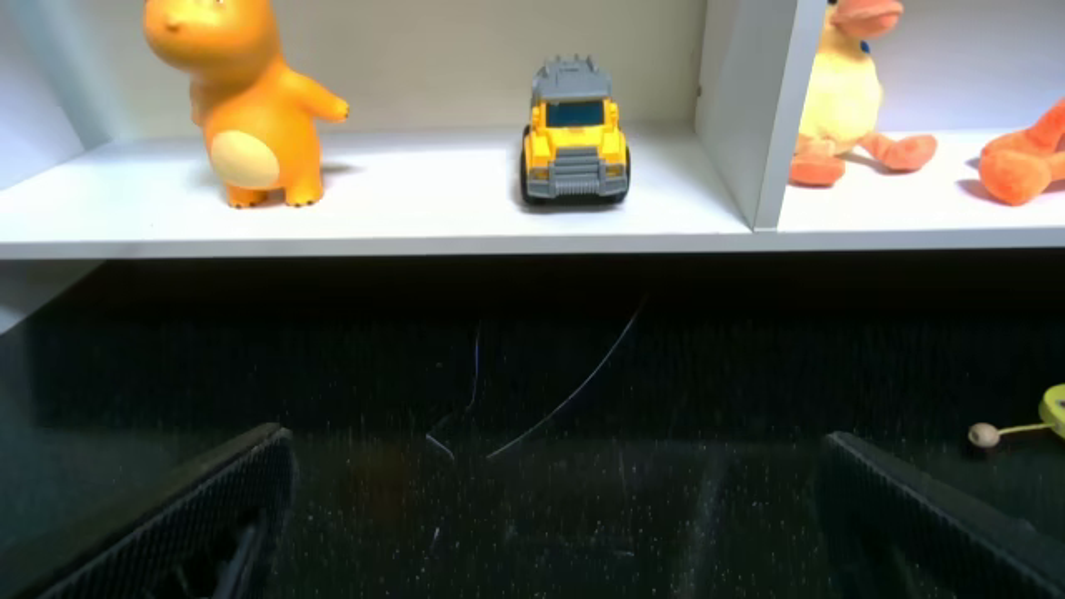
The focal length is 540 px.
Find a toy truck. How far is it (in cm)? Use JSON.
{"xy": [574, 147], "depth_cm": 28.7}
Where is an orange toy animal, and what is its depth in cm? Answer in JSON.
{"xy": [1022, 160], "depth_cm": 28.5}
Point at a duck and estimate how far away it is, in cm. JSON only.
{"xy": [844, 92], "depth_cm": 32.6}
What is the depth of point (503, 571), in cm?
23.2
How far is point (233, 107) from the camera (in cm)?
30.1
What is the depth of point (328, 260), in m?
0.472
